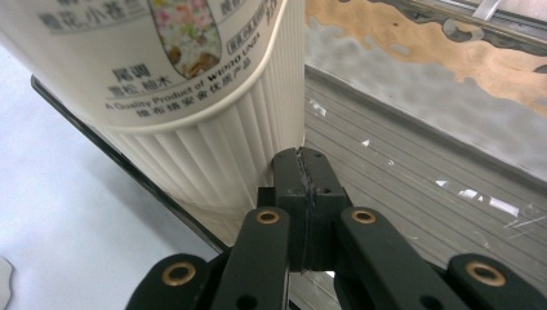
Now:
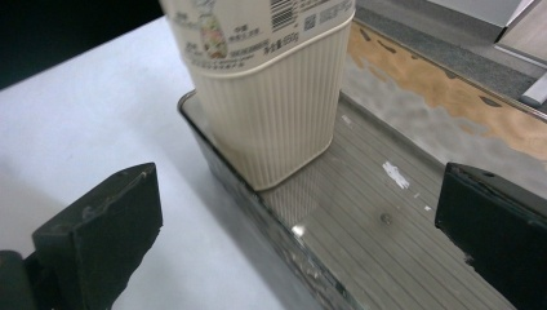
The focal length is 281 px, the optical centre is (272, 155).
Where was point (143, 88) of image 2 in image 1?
[28, 79]
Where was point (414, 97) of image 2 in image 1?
[339, 31]
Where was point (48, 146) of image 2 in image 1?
out of view
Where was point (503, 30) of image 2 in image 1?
out of view
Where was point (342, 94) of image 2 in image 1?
hidden
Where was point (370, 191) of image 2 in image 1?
[310, 148]
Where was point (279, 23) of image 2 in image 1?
out of view
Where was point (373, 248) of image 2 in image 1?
hidden
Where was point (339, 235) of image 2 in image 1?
hidden
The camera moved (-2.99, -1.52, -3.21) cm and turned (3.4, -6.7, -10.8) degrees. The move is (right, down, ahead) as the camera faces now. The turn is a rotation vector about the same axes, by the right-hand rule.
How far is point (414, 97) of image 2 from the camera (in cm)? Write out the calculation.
Match in image 1: (339, 31)
Lens distortion: small
Corrected for the turn = (339, 31) rotated by (-3.4, 6.7, 10.8) degrees = (394, 64)
Shift in y = 64 − 97 = -33 px
Pixels from centre = 64 − 155 = -91 px
Depth = (focal length × move down − pixels from centre × move ahead) ÷ shift = (281 × (-1.52) − (-91) × (-3.21)) ÷ (-33) = (-427.12 − 292.11) ÷ (-33) = -719.23 ÷ (-33) = 21.8 cm
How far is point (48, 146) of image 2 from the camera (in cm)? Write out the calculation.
Match in image 1: out of view, so can't triangulate
Depth by eye ≈ 27.0 cm
